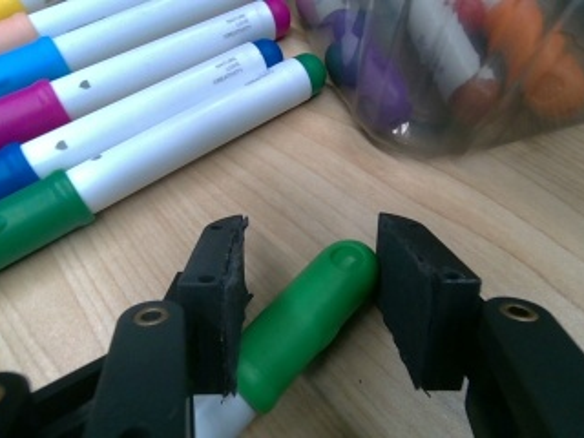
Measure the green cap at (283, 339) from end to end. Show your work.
Real size ≈ 3.9 cm
Edge pixels: (237, 390), (367, 249)
Apparent size = √((367 - 237)² + (390 - 249)²) = 192 px
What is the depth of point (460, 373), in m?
0.07
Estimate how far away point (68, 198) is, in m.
0.11
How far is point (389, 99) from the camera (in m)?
0.11
